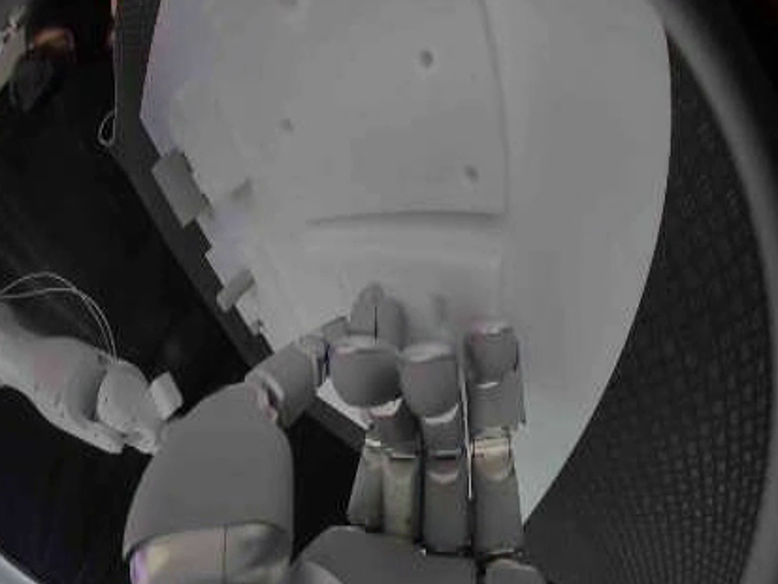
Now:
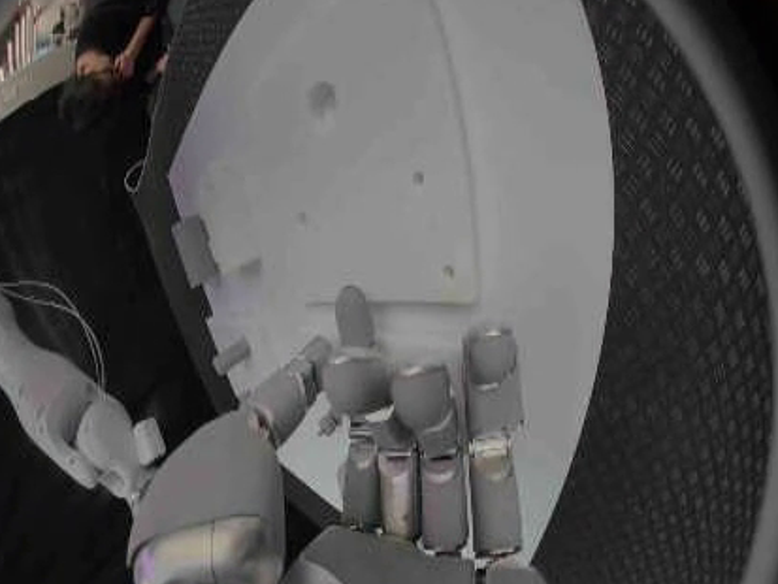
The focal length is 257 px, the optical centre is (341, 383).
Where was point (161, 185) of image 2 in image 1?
[135, 129]
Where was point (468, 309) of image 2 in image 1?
[495, 222]
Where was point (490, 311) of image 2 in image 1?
[519, 227]
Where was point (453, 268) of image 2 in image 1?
[476, 170]
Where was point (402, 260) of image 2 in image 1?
[413, 162]
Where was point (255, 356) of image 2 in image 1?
[260, 284]
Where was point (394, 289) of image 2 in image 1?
[406, 196]
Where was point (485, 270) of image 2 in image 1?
[517, 173]
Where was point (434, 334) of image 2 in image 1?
[455, 247]
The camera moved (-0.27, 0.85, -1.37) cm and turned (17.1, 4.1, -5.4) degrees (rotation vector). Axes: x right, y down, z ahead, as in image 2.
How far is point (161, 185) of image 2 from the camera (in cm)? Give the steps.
In image 1: (135, 129)
Lens distortion: too large to triangulate
Depth by eye ≈ 29.3 cm
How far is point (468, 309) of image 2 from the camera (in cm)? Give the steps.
In image 1: (495, 222)
Lens distortion: too large to triangulate
Depth by eye ≈ 10.0 cm
